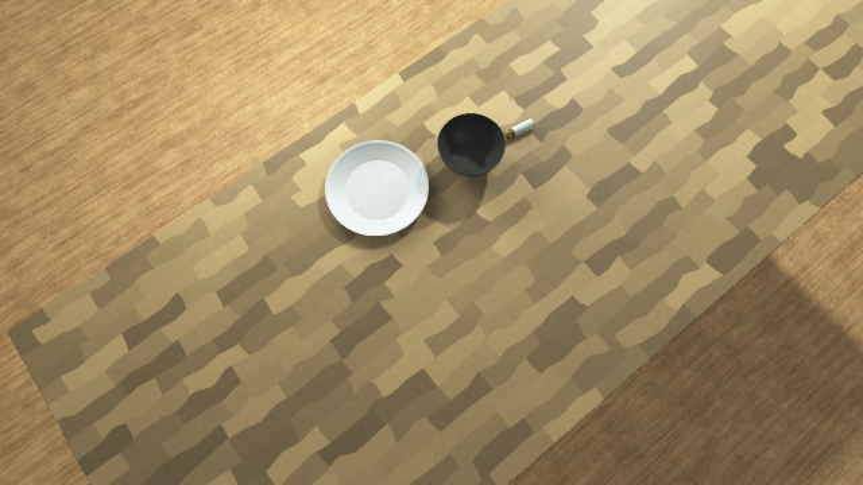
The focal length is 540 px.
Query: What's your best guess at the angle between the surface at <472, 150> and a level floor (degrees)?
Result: 0
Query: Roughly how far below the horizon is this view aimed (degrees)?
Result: 73
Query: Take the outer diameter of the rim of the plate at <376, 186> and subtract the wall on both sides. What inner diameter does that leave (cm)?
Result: 19
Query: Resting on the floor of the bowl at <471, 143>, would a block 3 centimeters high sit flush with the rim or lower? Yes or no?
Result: yes
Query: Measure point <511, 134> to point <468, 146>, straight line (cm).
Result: 9
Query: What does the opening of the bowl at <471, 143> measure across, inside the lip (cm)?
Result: 13
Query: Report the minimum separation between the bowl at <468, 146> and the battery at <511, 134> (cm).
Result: 3
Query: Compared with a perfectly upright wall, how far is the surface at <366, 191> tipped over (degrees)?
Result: 90
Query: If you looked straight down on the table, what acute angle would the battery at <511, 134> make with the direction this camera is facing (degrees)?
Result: 61
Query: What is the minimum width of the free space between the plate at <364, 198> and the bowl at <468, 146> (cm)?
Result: 4
